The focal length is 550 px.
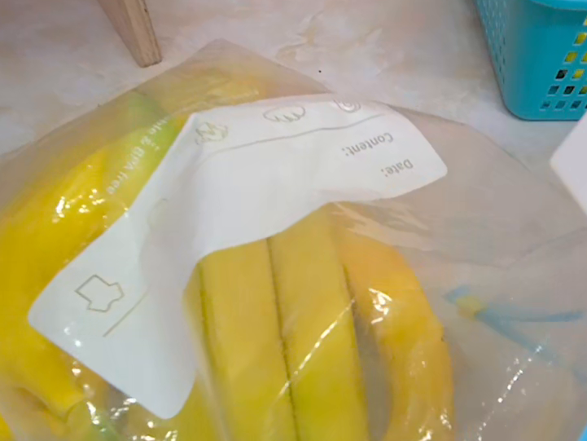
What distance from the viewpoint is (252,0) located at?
1.447ft

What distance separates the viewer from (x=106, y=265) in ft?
0.682

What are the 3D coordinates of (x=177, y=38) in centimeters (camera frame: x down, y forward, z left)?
(-11.1, 41.7, 7.0)

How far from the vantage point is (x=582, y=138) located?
0.111m

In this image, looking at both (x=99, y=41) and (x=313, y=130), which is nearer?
(x=313, y=130)

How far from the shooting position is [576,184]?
0.109 metres

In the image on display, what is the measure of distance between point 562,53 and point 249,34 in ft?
0.705

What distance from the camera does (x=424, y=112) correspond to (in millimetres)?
365

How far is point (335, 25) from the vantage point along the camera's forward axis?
1.386 feet

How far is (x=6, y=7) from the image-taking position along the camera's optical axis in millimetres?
441

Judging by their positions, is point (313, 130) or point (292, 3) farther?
point (292, 3)

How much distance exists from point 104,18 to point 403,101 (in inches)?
8.19

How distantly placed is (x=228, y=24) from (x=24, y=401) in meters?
0.284

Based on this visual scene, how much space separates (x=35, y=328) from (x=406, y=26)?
0.324m

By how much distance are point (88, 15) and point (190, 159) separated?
0.860ft

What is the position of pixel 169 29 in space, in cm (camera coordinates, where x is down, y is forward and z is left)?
(-11.7, 42.2, 7.5)

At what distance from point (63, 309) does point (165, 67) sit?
0.758ft

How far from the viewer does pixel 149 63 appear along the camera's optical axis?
40.0 cm

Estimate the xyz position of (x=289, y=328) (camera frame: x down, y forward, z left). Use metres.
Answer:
(0.035, 0.190, 0.000)

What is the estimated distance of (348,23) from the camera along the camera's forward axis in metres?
0.424
